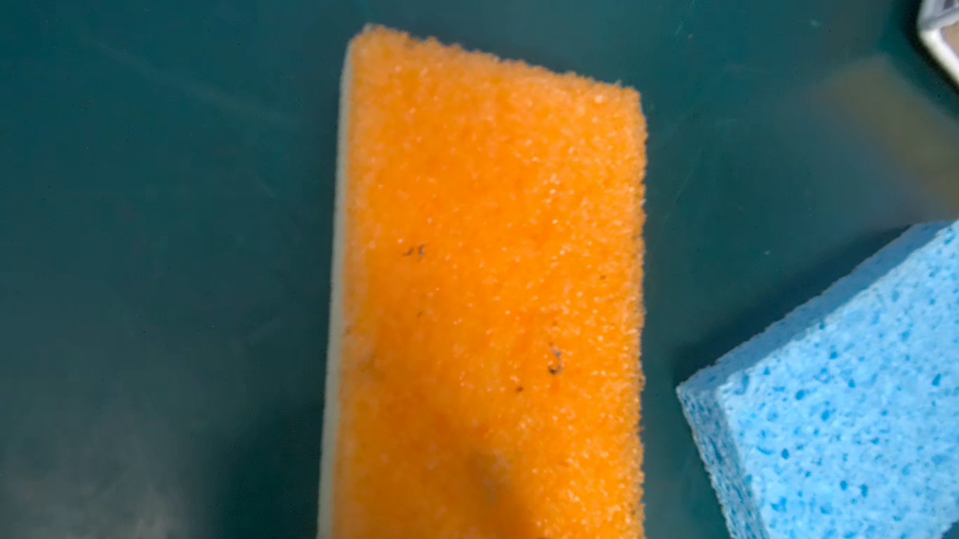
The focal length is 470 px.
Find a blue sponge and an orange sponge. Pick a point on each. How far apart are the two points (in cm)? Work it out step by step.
Blue sponge: at (862, 419), depth ≈ 13.2 cm
Orange sponge: at (485, 315), depth ≈ 9.3 cm
Offset in the image plane ≈ 11.5 cm
Depth offset = 13.2 - 9.3 = 3.9 cm
Total distance = √(offset in the image plane² + depth offset²) = √(11.5² + 3.9²) = 12.1 cm
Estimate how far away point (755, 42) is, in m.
0.147
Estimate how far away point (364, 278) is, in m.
0.087
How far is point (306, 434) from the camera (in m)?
0.103
